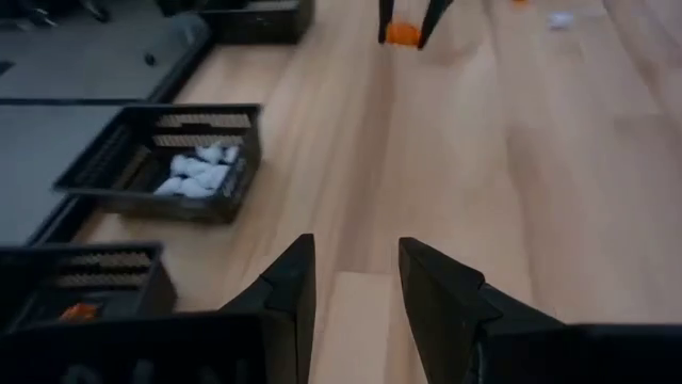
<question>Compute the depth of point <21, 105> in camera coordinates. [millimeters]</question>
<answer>I'd say 2171 millimeters.</answer>
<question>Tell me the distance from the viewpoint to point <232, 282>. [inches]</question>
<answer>Estimated at 10.3 inches.</answer>
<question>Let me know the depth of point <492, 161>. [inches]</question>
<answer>Somewhere near 11.9 inches.</answer>
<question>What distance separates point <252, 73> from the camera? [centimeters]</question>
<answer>About 45.0 centimeters from the camera.</answer>
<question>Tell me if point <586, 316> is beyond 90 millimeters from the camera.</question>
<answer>Yes</answer>
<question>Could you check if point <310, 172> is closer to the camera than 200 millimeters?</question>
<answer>No</answer>
